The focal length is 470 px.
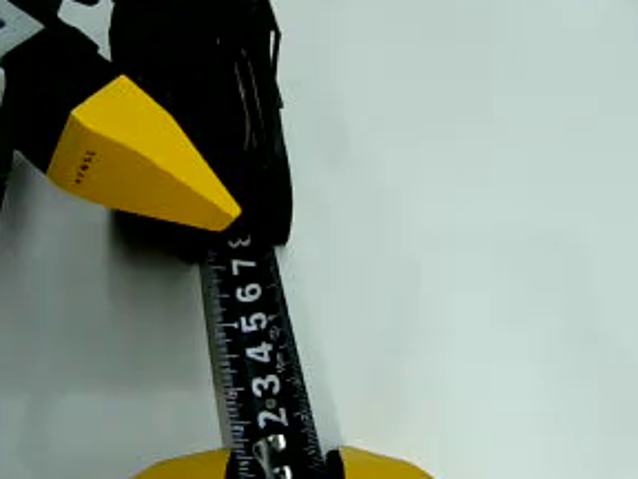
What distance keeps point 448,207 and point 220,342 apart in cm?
9.6

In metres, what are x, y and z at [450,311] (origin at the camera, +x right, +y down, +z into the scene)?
(0.044, 0.024, 0.150)

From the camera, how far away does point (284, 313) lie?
0.130 metres

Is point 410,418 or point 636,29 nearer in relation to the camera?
point 410,418

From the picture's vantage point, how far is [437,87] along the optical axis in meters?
0.203

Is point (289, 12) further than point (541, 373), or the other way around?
point (289, 12)

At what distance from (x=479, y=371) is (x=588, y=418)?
1.70 inches

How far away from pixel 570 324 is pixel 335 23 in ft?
0.600

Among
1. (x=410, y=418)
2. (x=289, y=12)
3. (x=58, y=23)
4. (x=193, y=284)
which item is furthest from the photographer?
(x=289, y=12)

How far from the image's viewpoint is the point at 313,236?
0.541 ft

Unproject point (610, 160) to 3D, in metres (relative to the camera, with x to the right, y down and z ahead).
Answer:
(0.133, -0.034, 0.182)

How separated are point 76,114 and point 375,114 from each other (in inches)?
4.98

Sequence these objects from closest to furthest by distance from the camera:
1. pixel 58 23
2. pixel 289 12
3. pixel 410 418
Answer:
pixel 58 23 → pixel 410 418 → pixel 289 12

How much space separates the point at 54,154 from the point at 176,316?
0.222 feet

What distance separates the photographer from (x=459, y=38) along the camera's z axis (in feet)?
0.729

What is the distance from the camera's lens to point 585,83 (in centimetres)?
20.7

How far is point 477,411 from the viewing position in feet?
0.437

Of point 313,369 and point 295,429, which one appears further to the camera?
point 313,369

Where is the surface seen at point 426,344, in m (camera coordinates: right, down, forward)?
(0.034, 0.034, 0.145)

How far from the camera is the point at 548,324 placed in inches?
5.75

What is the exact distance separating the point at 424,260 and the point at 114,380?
11.2 centimetres

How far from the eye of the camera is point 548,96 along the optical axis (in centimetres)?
20.1

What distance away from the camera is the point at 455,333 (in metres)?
0.146
